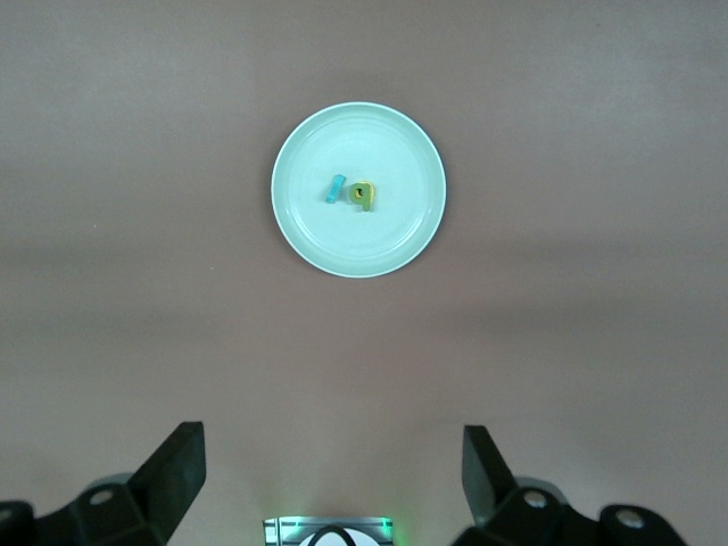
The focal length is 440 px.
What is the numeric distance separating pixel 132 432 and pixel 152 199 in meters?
0.337

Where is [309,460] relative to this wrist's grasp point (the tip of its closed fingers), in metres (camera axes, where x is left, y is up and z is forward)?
(0.072, -0.209, 0.471)

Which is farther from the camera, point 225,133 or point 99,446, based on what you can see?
point 99,446

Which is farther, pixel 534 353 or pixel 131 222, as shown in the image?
pixel 534 353

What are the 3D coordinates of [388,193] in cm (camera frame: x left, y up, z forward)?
(-2.5, 9.5, 52.0)

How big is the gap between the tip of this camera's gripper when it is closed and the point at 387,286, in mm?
399

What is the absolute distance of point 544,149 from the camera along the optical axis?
1.680 ft

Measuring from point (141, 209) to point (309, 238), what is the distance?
0.206 meters

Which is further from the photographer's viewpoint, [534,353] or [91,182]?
[534,353]

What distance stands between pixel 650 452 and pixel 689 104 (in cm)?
47.7

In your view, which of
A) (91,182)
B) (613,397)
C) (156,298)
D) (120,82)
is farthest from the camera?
(613,397)

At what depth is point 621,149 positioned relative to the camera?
1.683 feet

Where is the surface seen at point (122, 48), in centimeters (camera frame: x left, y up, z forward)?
(26.7, 24.7, 47.6)

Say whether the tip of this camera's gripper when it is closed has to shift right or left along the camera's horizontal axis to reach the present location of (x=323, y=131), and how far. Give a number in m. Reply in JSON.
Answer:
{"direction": "left", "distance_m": 0.038}

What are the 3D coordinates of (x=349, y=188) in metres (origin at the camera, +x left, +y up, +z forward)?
(0.020, 0.101, 0.515)

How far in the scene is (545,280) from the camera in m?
0.559

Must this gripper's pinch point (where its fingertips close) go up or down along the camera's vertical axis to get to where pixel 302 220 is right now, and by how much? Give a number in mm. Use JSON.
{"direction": "up", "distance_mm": 125}

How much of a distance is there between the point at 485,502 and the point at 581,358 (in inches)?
21.29

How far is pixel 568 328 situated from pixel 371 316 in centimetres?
26.0

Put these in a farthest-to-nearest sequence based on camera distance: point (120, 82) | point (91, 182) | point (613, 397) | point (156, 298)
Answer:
point (613, 397) > point (156, 298) > point (91, 182) > point (120, 82)

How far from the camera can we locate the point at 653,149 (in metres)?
0.513

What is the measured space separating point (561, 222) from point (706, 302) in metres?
0.231

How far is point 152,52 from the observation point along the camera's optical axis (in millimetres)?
478

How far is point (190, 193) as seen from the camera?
52.3 cm

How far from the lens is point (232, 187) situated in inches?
20.51

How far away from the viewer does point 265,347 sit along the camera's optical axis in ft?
1.910

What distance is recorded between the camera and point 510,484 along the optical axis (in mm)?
114
